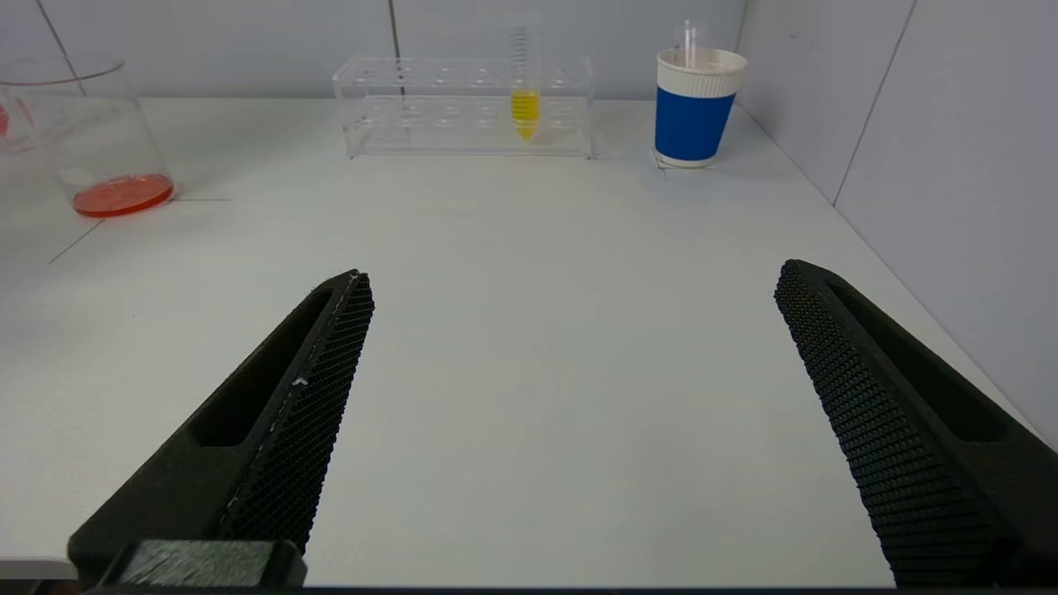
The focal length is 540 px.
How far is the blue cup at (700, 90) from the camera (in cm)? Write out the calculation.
Physical span ~ 10.7 cm
Edge pixels: (699, 166), (702, 47)
Span in the image = sqrt((702 - 699)**2 + (166 - 47)**2) = 119 px
Depth = focal length * physical span / span in the image = 540 * 10.7 / 119 = 48.6 cm
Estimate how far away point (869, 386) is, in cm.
8.8
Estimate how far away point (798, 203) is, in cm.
45.3
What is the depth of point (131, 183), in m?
0.42
